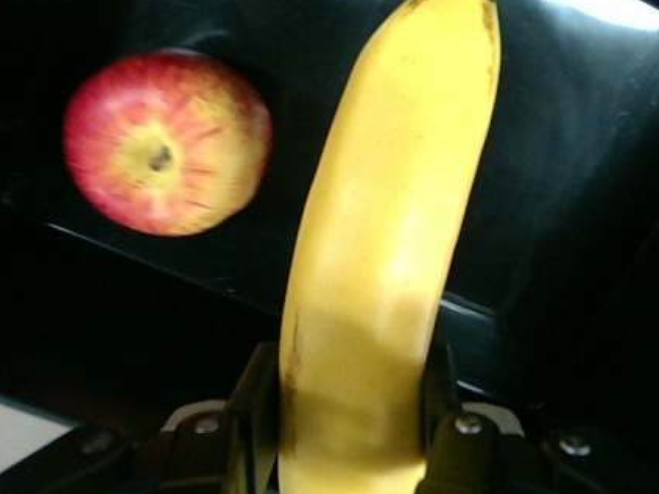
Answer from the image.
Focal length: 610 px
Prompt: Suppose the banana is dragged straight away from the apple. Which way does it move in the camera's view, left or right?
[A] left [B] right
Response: [B]

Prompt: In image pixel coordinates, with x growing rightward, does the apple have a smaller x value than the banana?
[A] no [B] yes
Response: [B]

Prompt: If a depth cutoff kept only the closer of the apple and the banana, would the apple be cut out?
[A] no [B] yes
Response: [B]

